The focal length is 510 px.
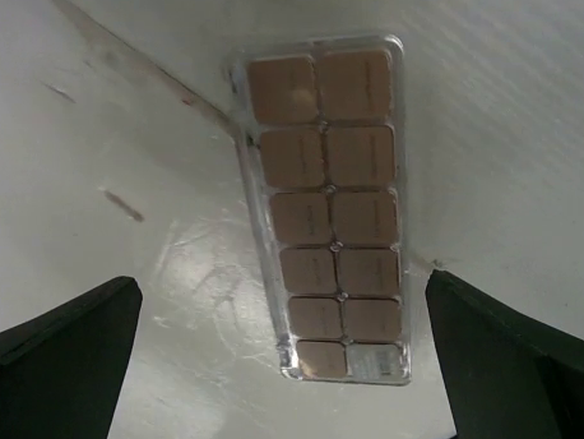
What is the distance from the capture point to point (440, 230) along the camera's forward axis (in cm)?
17.6

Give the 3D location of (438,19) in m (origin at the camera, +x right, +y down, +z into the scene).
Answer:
(0.041, -0.056, 0.141)

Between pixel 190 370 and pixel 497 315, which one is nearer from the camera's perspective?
pixel 497 315

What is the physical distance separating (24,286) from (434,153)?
19.5cm

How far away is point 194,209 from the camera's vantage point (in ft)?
0.632

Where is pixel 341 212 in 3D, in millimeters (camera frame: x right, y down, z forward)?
(16, -2, 166)

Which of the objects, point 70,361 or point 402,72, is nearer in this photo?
point 70,361

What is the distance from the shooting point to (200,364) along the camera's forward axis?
23.9 cm

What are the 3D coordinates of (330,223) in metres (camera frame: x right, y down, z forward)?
(0.013, 0.002, 0.169)

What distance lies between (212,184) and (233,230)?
0.066ft

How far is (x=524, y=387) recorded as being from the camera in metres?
0.084

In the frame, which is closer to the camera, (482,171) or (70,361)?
(70,361)

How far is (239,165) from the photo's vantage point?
0.178 meters

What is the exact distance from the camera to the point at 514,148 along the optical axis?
155mm

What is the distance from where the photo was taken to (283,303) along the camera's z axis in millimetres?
195

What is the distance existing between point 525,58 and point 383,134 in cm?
4.5

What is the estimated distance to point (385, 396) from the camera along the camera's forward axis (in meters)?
0.222

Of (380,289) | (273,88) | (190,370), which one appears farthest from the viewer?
(190,370)

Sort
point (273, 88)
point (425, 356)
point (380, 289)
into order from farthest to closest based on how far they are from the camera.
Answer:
point (425, 356) → point (380, 289) → point (273, 88)

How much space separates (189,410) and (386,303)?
5.43 inches

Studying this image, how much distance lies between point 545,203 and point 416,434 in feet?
0.419

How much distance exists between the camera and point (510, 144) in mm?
155

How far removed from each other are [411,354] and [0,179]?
182mm
